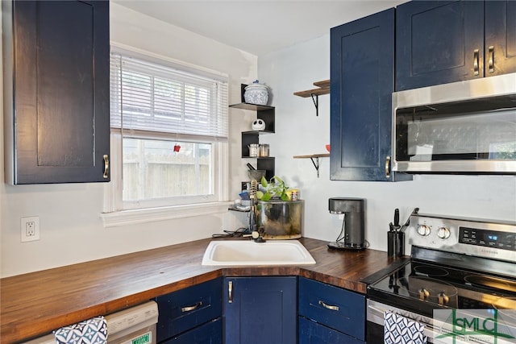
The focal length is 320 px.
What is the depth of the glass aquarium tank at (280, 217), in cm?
226.4
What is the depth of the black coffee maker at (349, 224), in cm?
201.8
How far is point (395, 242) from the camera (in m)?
1.868
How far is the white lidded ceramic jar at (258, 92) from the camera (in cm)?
246.3
